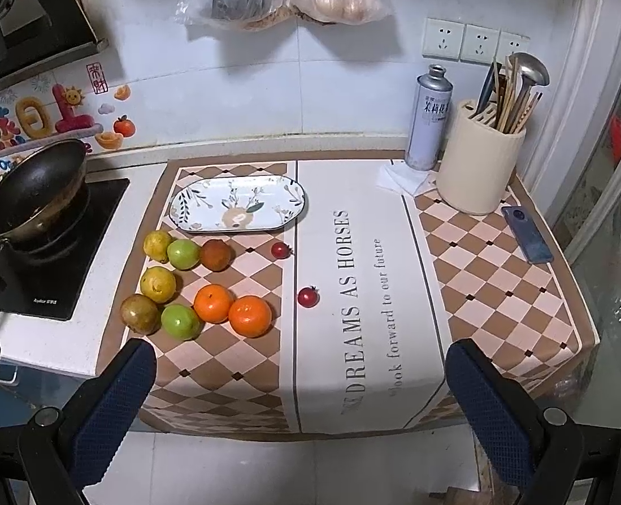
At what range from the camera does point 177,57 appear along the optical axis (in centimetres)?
63.4

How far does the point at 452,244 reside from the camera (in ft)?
2.117

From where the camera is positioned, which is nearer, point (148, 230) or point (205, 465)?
point (148, 230)

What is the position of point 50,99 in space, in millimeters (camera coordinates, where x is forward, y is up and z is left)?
(654, 391, 675)

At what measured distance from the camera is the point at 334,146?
2.729 feet

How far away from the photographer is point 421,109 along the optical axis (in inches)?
26.69

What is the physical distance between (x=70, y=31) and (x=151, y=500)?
56.24 inches

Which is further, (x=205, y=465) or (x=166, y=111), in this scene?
(x=205, y=465)

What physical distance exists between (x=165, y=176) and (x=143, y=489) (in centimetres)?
110.8

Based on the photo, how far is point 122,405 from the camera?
0.083 meters

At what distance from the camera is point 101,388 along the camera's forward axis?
77 millimetres

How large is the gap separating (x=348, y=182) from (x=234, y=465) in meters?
1.015

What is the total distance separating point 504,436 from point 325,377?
44.5 centimetres

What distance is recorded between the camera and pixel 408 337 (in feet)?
1.735

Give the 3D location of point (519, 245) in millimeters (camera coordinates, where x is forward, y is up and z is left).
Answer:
(639, 12, -437)

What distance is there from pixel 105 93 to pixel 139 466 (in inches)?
49.16

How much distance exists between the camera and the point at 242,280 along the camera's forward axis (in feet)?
1.982

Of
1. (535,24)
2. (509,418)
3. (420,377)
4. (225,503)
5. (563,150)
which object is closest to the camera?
(509,418)

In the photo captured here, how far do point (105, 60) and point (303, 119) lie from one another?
1.634 feet

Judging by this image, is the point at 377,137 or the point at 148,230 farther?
the point at 377,137

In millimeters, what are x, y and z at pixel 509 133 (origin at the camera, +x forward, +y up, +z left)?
(566, 225, -385)

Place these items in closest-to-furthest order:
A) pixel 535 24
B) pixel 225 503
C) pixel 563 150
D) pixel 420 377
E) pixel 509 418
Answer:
pixel 509 418
pixel 420 377
pixel 535 24
pixel 563 150
pixel 225 503

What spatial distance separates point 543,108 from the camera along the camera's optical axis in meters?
0.651
